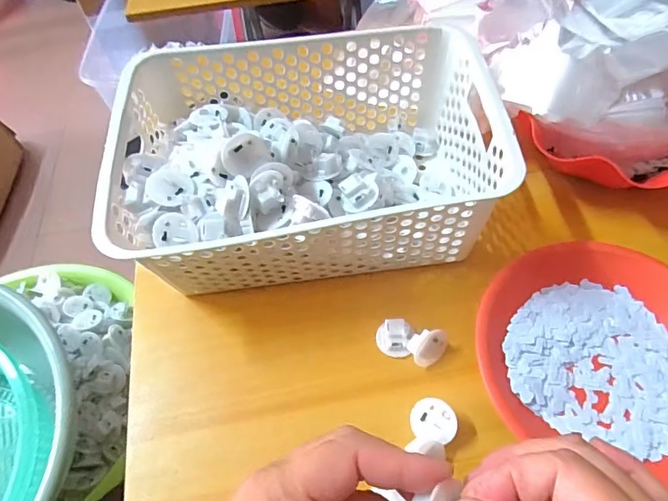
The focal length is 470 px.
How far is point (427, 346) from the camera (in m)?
0.36
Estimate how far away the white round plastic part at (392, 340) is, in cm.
38.2
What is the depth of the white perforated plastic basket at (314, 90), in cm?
41.4
